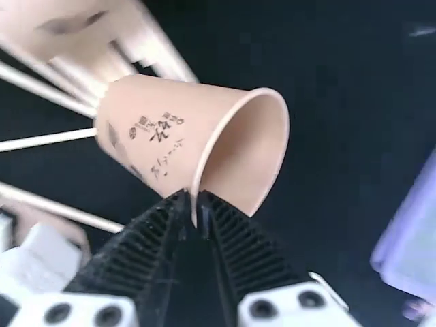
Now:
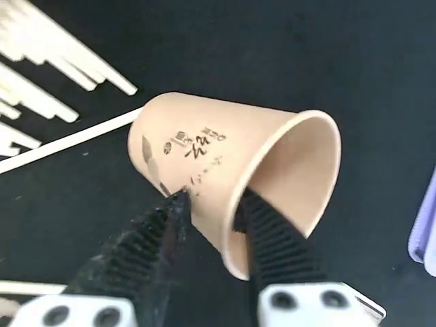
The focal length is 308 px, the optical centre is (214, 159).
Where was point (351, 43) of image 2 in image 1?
[352, 88]
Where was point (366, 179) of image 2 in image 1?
[347, 192]
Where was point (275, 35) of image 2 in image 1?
[297, 73]
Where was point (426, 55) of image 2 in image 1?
[408, 107]
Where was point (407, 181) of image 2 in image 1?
[379, 201]
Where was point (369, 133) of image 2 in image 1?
[355, 158]
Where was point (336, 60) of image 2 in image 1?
[339, 99]
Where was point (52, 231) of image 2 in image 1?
[117, 183]
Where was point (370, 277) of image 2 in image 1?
[338, 272]
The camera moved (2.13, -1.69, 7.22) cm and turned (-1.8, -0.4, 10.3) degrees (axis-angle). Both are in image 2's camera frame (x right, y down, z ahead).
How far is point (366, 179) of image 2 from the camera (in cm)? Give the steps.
In image 1: (347, 192)
Lens distortion: small
Corrected for the turn = (347, 192) rotated by (1.8, 0.4, -10.3) degrees = (352, 158)
Shift in y = 158 - 179 = -21 px
Pixels from centre = 158 - 159 = -1 px
Depth = (focal length * move down - pixels from centre * move ahead) / shift = (308 * (-1.69) - (-1) * 7.22) / (-21) = (-520.52 - (-7.22)) / (-21) = -513.3 / (-21) = 24.4 cm
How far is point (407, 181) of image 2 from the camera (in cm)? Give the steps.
In image 1: (379, 201)
Lens distortion: small
Corrected for the turn = (379, 201) rotated by (1.8, 0.4, -10.3) degrees = (385, 161)
Shift in x = 385 - 407 = -22 px
Pixels from centre = 385 - 214 = 171 px
Depth = (focal length * move right - pixels from centre * move ahead) / shift = (308 * 2.13 - 171 * 7.22) / (-22) = (656.04 - 1234.62) / (-22) = -578.58 / (-22) = 26.3 cm
